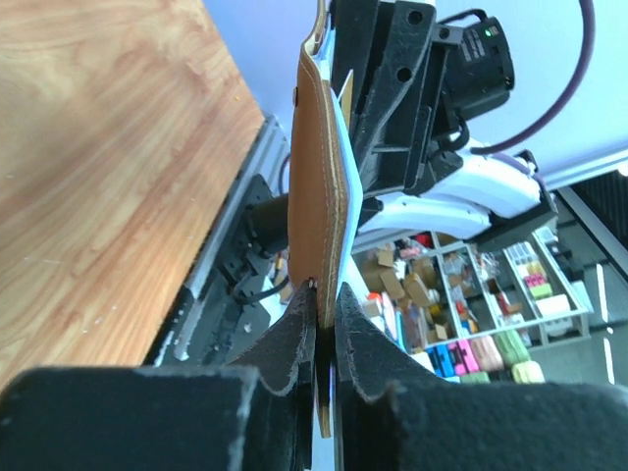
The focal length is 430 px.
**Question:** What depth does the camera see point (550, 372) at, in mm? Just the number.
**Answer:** 4180

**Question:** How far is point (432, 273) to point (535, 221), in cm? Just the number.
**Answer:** 494.2

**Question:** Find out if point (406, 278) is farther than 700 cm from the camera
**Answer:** no

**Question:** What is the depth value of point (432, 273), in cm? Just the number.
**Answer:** 528.8

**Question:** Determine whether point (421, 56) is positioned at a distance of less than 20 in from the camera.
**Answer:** yes

